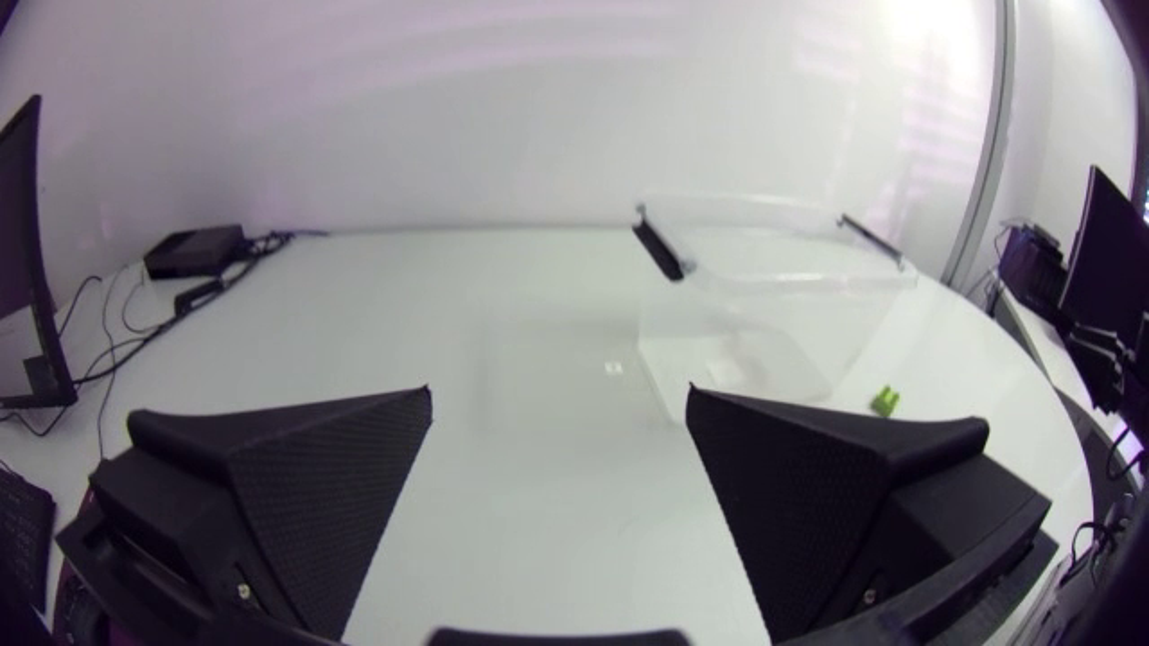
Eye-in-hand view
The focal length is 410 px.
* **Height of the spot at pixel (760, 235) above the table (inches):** 5.4
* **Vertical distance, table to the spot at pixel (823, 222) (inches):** 6.4
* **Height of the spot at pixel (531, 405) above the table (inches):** 0.0
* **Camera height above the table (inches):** 12.0
